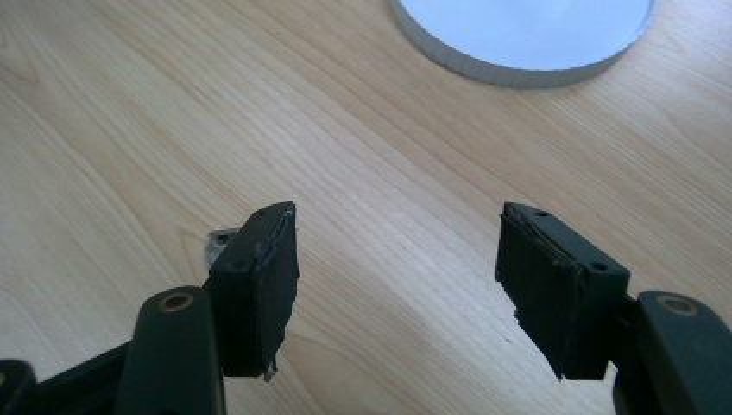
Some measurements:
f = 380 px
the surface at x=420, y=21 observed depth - 22.4 cm
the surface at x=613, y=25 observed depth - 22.6 cm
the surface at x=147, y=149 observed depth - 20.9 cm
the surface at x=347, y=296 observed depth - 18.1 cm
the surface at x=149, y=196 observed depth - 20.0 cm
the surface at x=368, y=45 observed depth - 23.4 cm
